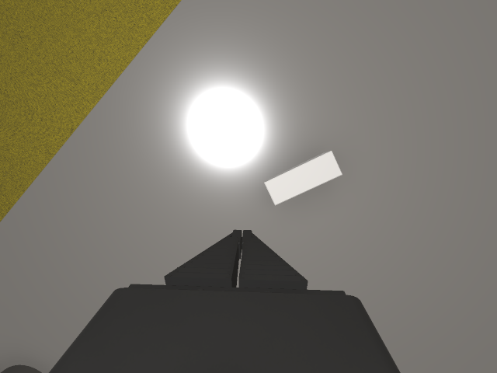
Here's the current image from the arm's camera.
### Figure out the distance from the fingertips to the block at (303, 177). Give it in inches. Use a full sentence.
The distance from the fingertips to the block at (303, 177) is 3.1 in.

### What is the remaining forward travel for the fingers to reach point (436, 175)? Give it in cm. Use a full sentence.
Along the tool axis, point (436, 175) sits beyond the tool tip by 5.6 cm.

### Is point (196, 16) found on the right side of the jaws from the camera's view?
No

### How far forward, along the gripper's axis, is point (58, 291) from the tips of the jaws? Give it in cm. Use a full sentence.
Along where the gripper points, the separation between its tips and point (58, 291) is 2.8 cm.

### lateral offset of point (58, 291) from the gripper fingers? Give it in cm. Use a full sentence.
The side-to-side move that centers the gripper on point (58, 291) is 23.0 cm to the left.

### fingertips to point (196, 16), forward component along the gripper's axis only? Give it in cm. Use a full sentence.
Moving straight along its axis, the tool tip reaches the level of point (196, 16) after 10.8 cm.

